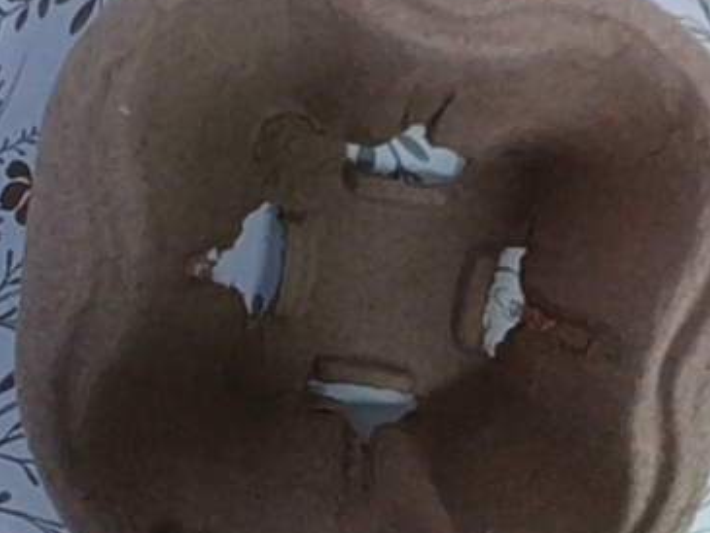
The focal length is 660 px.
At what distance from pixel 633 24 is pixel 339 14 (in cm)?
3.9

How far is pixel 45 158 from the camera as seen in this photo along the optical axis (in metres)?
0.08

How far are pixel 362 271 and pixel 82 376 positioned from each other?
0.06 m

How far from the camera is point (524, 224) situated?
121 millimetres

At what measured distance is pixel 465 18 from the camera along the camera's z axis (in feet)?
0.26

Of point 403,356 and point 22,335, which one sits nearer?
point 22,335

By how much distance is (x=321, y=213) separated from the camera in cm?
12.3

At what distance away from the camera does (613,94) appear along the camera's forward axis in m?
0.09

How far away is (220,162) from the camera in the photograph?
0.345 feet

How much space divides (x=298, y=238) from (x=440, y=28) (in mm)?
54

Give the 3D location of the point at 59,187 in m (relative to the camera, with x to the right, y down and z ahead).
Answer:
(-0.038, -0.010, 0.078)

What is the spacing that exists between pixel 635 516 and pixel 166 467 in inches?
2.76

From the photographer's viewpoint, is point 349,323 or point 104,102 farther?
point 349,323

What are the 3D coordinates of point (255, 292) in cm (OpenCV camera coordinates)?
(-1.9, 0.5, 12.5)

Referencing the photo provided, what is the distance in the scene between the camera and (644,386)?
0.282 feet

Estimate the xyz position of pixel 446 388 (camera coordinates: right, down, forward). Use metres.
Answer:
(0.018, 0.024, 0.127)

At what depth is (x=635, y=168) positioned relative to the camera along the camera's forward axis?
0.09m

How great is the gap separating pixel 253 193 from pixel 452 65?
0.156ft

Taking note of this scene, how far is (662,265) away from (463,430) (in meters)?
0.05

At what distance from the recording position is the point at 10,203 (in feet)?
0.41

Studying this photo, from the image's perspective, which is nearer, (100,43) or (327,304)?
(100,43)
